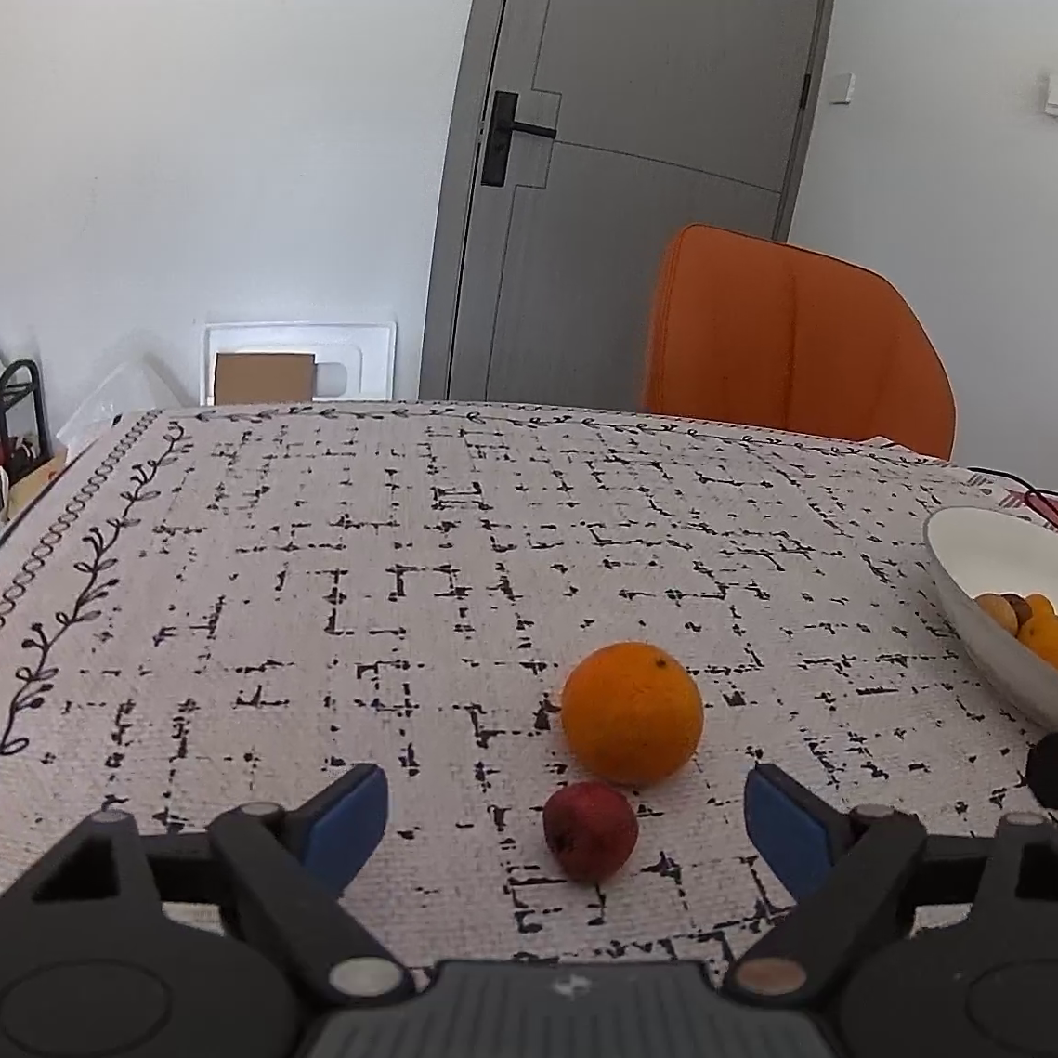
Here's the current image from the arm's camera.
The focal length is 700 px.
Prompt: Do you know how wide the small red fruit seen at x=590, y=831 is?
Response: The width across the small red fruit seen at x=590, y=831 works out to 2cm.

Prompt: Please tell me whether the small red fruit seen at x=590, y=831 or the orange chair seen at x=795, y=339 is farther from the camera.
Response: Between the small red fruit seen at x=590, y=831 and the orange chair seen at x=795, y=339, the object deeper in the scene is the orange chair.

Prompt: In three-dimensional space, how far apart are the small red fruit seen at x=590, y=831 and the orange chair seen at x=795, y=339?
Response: The actual distance between the small red fruit seen at x=590, y=831 and the orange chair seen at x=795, y=339 is close to 78cm.

